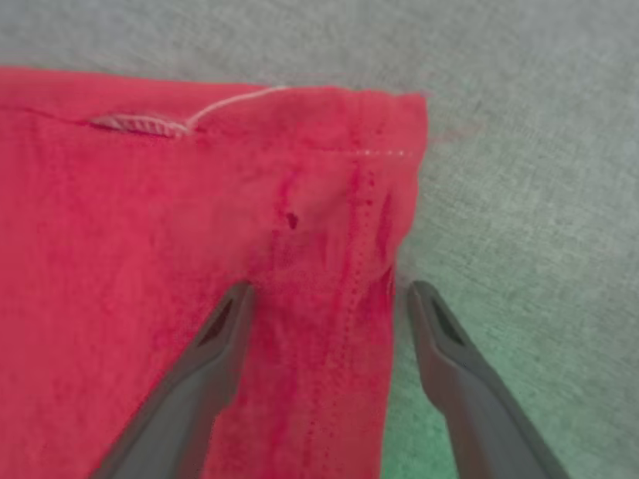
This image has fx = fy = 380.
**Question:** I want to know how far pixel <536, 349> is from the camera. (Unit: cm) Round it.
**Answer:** 12cm

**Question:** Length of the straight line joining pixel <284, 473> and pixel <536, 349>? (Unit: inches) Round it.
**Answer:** 3in

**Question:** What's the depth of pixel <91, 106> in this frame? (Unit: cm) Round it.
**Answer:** 10cm

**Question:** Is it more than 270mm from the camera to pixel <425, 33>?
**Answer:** no

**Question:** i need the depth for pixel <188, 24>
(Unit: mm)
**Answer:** 115mm

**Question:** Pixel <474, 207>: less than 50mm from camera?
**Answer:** no

